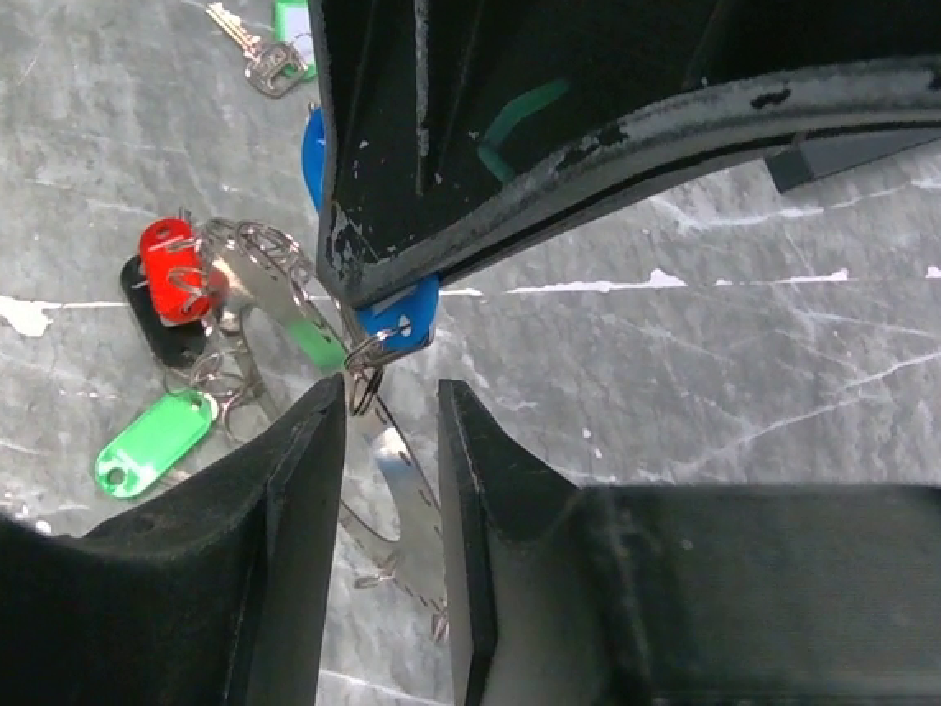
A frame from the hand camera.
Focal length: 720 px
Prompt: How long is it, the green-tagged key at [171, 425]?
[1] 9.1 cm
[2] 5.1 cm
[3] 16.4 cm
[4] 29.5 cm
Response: 2

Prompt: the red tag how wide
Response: 2.1 cm.

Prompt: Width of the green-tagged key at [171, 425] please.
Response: 2.3 cm.

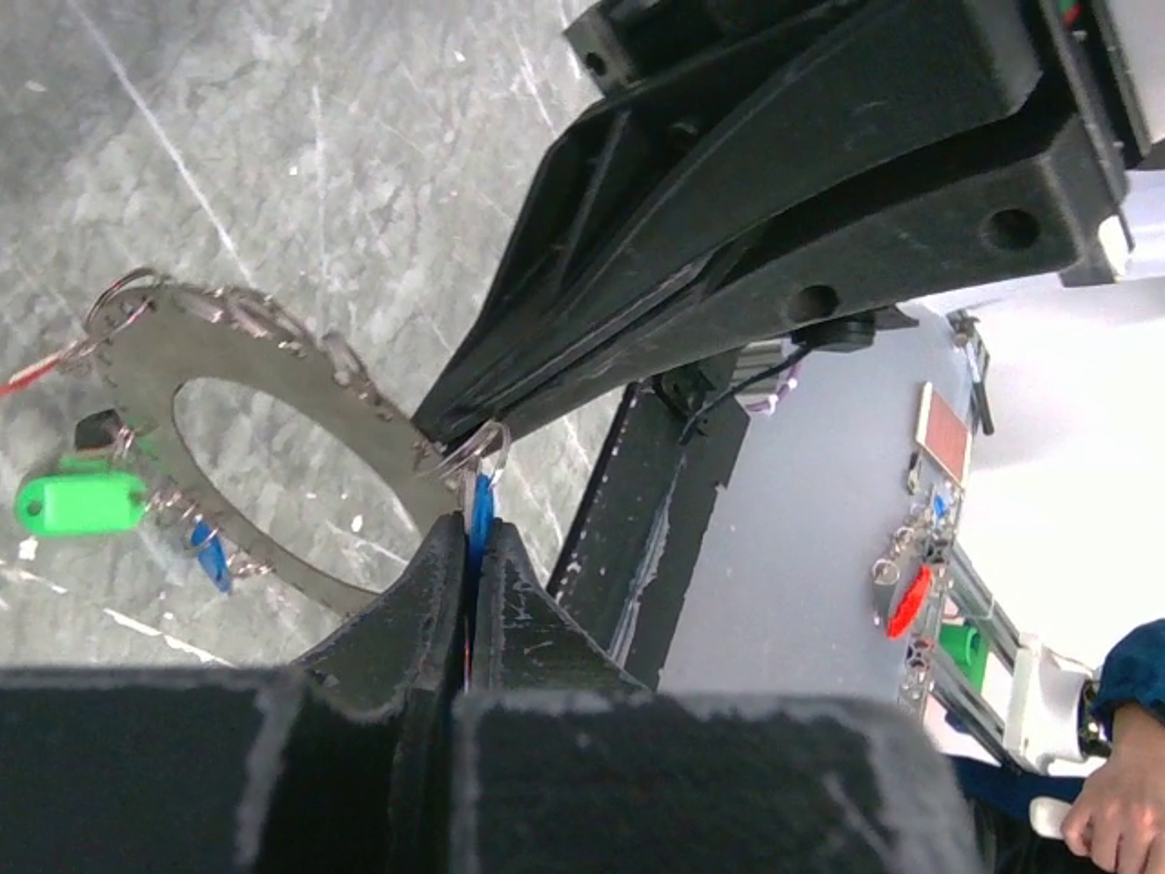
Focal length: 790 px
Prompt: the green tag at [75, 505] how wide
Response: 2.5 cm.

